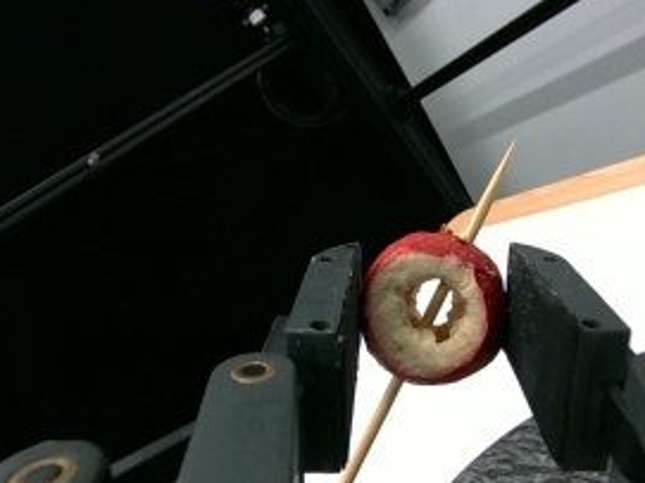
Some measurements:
the spot at pixel (217, 193) depth from viewpoint = 1.3 meters
closer to viewer the spot at pixel (362, 60) vs the spot at pixel (522, 403) = the spot at pixel (522, 403)
distance camera to the spot at pixel (441, 20) = 1.5 meters
